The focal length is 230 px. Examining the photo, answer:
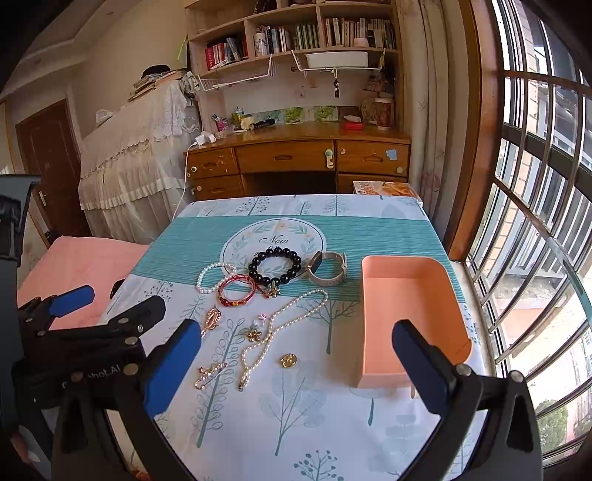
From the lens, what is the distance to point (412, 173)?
877 mm

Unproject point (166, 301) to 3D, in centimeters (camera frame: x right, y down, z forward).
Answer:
(-23.2, 8.3, 34.8)

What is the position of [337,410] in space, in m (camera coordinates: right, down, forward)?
(0.044, 0.168, 0.201)

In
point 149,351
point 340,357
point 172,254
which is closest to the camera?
point 340,357

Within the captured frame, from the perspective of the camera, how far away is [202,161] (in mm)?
1089

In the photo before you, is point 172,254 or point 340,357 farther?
point 172,254

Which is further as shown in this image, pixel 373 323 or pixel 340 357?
pixel 373 323

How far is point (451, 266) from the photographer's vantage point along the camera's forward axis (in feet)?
1.09

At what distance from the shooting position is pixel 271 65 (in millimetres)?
901

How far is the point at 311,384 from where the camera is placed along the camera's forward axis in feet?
0.75

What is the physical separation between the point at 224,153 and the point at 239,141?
106 mm

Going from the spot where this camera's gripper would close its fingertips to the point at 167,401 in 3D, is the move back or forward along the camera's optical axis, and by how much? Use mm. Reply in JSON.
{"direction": "back", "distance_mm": 66}

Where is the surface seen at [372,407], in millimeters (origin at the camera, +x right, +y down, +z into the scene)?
(82, 167, 196)

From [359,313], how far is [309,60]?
1.18m

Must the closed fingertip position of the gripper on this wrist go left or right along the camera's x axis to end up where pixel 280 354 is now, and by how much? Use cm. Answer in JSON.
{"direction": "left", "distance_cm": 2.2}

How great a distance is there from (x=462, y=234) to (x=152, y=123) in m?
1.76

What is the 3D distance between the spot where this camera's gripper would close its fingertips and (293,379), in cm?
15.3

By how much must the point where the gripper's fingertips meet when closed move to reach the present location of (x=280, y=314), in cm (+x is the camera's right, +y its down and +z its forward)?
(-2.5, 4.7, 18.2)

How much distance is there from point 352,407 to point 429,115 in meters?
1.01

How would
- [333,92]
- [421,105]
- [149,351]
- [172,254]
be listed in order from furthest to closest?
[333,92] → [421,105] → [172,254] → [149,351]

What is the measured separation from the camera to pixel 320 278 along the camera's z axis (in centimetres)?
35.5

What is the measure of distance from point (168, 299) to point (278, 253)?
8.60 inches

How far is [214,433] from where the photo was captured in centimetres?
18.5

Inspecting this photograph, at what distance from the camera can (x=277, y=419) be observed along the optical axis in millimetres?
199

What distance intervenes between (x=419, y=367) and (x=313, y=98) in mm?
1553

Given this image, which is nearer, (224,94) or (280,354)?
(280,354)

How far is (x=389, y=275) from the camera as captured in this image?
12.96 inches
